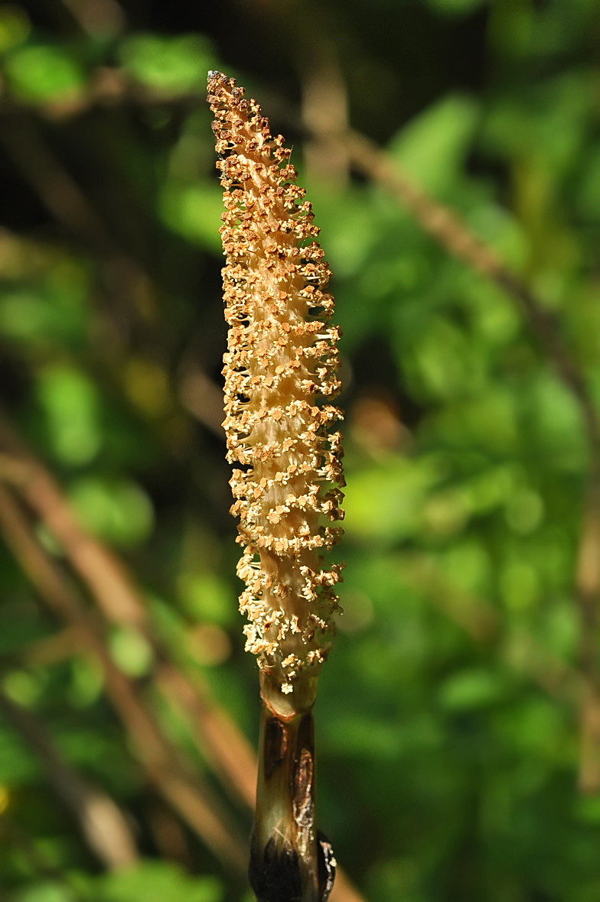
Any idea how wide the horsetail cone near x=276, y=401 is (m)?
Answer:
0.01 m
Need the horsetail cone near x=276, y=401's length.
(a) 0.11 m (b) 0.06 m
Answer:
(b) 0.06 m
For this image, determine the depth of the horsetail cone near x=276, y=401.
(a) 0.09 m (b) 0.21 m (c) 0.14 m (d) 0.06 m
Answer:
(c) 0.14 m
